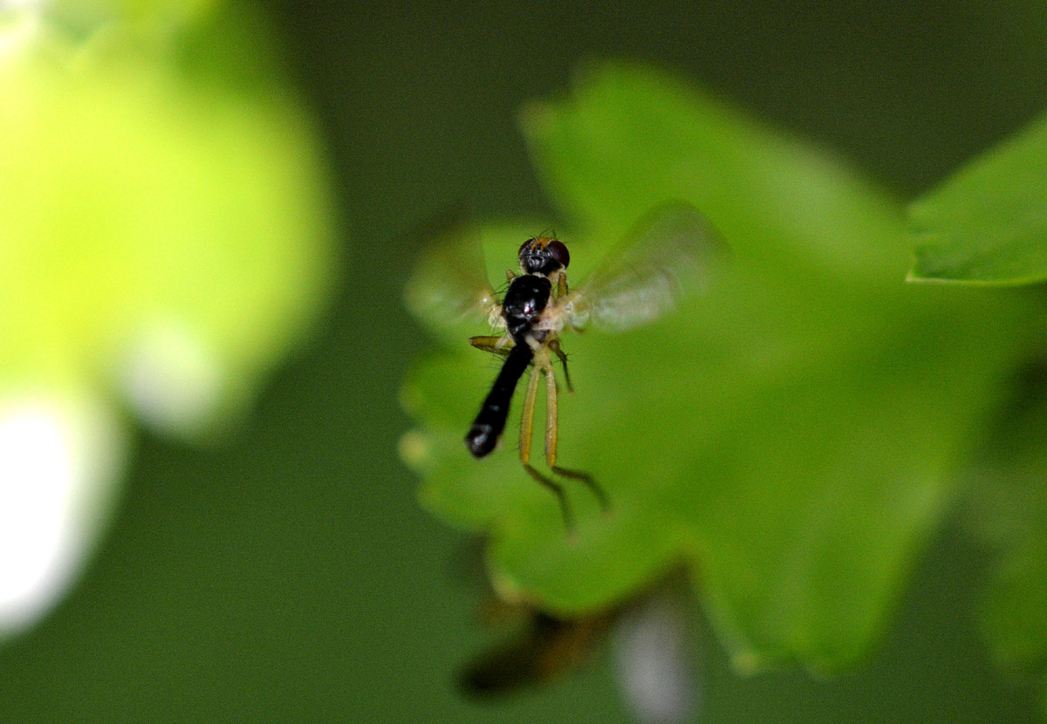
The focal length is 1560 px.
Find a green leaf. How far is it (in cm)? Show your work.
Pixel: (728, 388)
Edges: (655, 74), (802, 660)
Apparent size = √((802 − 655)² + (660 − 74)²) = 604 px
Actual size ≈ 1.6 cm
Distance = focal length × actual size / apparent size = 1560 × 1.6 / 604 = 4.1 cm
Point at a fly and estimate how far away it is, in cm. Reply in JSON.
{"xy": [559, 310], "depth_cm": 3.8}
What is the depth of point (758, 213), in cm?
4.4
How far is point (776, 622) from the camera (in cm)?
3.8
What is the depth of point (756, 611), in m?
0.04
